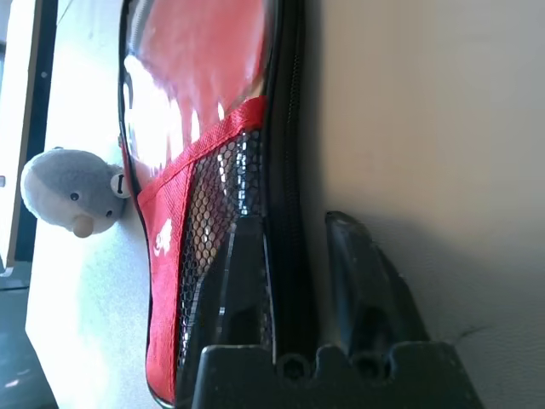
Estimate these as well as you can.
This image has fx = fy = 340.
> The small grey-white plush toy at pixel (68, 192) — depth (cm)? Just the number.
27.4
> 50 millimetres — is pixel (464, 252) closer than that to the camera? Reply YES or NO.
NO
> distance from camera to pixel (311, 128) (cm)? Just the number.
12.8
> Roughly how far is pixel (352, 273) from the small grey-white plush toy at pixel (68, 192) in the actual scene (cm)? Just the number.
26.4
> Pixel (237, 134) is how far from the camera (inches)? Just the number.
5.2
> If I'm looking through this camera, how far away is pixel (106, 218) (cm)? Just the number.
29.4
